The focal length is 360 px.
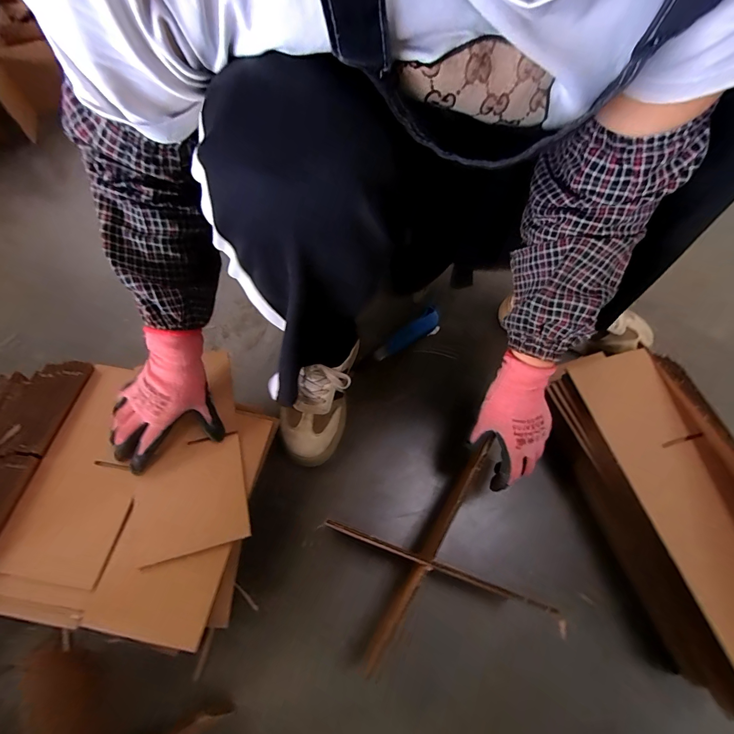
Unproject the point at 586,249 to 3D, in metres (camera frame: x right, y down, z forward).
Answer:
(0.205, -0.110, 0.334)

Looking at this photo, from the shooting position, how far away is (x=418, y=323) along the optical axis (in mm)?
638

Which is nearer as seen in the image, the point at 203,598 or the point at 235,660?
the point at 203,598

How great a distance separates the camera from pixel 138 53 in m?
0.179

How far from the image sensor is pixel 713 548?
1.309 feet

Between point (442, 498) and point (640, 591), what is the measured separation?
0.866ft

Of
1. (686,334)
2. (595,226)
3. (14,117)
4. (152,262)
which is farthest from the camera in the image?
(686,334)

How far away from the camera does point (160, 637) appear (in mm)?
367

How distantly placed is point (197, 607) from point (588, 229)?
547 mm

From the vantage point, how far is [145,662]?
1.443 ft

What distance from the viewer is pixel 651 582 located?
440 mm

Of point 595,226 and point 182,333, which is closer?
point 595,226

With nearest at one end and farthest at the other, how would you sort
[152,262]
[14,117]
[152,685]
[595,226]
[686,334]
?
[595,226] < [152,262] < [152,685] < [14,117] < [686,334]

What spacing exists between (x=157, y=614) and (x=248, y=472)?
0.534 feet

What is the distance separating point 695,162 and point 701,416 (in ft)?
1.013

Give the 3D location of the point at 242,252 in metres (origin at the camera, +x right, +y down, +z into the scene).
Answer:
(-0.076, -0.069, 0.217)

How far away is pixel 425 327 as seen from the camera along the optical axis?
639 mm

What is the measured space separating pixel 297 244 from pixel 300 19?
9.4cm

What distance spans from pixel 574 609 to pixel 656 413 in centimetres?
27.6

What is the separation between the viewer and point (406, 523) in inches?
20.49

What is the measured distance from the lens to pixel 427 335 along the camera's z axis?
2.117 feet

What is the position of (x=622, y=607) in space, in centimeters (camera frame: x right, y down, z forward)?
(32.7, 30.7, 45.7)

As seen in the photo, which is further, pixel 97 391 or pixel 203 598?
pixel 97 391
